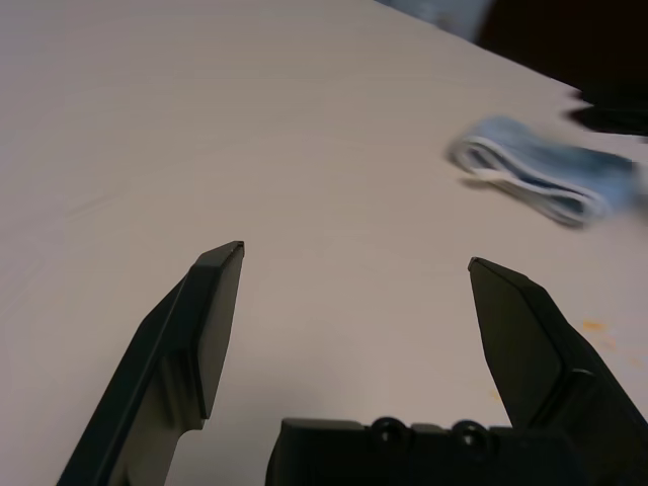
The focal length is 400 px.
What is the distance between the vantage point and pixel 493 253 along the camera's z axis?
336mm

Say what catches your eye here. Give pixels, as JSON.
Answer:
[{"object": "rag", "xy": [537, 178]}]
